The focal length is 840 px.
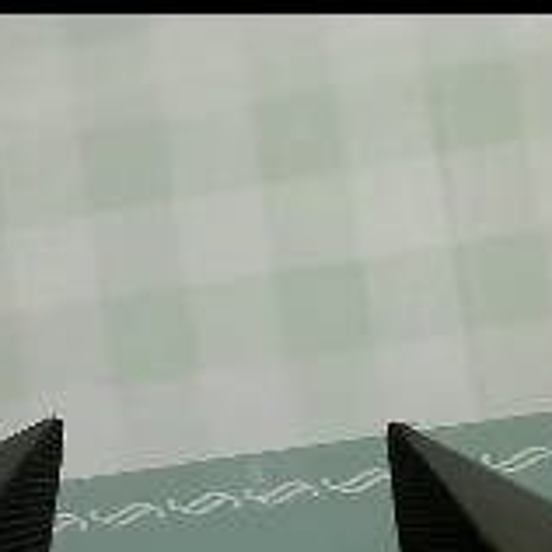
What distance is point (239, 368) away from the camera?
1.207 ft

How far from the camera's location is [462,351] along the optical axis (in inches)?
14.40

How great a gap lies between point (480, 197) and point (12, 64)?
218 mm

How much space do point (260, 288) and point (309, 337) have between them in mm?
30

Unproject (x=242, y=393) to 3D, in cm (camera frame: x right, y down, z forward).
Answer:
(-1.5, 5.2, 36.7)

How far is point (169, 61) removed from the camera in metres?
0.380

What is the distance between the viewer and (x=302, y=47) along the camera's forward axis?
14.89 inches

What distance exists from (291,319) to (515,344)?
3.80 inches

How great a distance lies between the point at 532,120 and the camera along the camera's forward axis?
1.220 ft

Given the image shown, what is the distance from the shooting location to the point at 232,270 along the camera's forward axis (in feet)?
1.217

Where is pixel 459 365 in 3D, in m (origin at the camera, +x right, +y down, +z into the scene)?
(0.079, 0.039, 0.366)

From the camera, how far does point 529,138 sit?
37.1 cm

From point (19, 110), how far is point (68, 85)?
0.082ft

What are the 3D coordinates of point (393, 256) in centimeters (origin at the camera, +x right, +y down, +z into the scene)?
(5.1, -0.8, 36.9)

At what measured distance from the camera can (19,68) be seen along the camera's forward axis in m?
0.381

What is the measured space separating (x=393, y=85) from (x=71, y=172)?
14.8 centimetres

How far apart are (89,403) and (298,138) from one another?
0.493 feet

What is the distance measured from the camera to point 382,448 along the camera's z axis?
0.364 m
